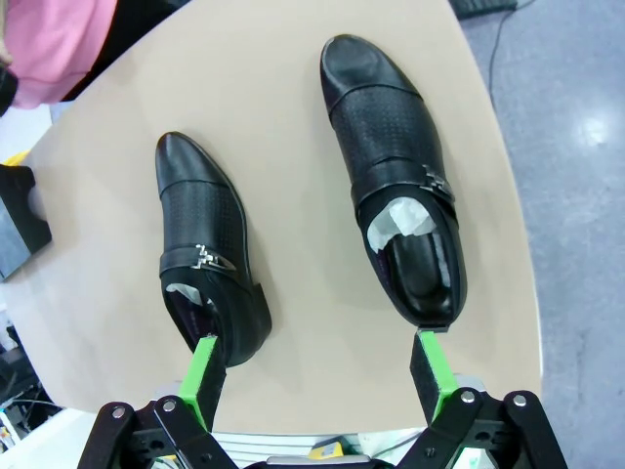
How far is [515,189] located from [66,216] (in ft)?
2.200

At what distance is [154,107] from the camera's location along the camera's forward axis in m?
0.409

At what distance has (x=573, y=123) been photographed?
0.930 meters

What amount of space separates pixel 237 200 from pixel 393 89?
208 millimetres

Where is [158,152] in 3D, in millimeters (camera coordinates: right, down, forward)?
(-182, -105, 384)

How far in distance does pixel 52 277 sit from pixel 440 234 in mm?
726

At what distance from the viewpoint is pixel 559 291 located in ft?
3.487

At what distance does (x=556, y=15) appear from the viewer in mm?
846

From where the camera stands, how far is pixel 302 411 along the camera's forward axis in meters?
0.447

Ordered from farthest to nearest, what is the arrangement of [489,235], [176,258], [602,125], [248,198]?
1. [602,125]
2. [248,198]
3. [176,258]
4. [489,235]

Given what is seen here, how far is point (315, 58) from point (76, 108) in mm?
414

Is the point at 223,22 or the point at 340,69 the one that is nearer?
the point at 340,69

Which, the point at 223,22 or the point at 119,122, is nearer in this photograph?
the point at 223,22

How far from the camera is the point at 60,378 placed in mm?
710

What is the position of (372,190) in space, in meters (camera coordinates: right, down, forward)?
(0.044, -0.038, 0.255)

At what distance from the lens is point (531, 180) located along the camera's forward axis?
103.1cm

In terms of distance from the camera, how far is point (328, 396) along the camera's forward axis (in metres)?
0.425

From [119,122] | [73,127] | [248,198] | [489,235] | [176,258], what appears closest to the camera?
[489,235]

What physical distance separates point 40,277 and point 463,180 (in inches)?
32.09

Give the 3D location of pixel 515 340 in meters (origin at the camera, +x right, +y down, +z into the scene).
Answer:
(0.218, 0.106, 0.329)

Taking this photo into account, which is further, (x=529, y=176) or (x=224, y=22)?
(x=529, y=176)

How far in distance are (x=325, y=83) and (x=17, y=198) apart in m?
0.597

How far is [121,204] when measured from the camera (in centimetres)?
46.7
